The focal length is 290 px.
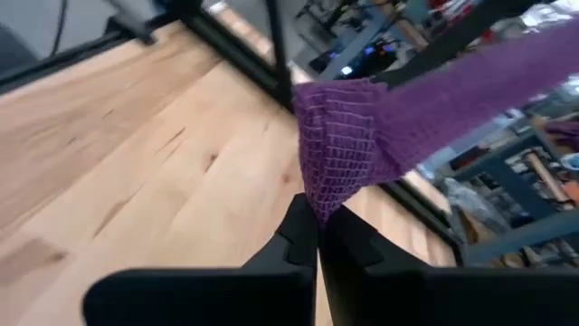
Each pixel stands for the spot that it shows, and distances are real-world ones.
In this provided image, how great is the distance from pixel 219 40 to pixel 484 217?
176.6 centimetres

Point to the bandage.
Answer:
(425, 108)

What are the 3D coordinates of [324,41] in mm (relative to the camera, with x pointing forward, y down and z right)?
(3092, -1270, 385)

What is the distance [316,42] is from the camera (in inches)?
116.06

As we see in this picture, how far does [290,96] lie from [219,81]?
13.0 centimetres

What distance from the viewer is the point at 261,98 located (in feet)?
1.695

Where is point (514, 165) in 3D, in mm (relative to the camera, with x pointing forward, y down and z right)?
(1675, 23, 1309)

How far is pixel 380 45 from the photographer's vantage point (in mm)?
2441

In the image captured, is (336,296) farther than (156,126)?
No

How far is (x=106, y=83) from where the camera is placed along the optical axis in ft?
1.088

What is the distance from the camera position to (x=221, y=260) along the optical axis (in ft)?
0.979

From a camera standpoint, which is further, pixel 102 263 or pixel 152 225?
pixel 152 225

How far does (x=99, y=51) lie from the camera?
1.151ft

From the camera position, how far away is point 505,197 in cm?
183.1

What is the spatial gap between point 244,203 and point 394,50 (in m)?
2.593

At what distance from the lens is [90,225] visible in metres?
0.244

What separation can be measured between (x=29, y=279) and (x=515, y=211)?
229.7 centimetres

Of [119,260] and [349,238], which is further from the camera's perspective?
[119,260]

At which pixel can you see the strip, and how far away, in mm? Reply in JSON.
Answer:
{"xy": [327, 201], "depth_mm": 89}
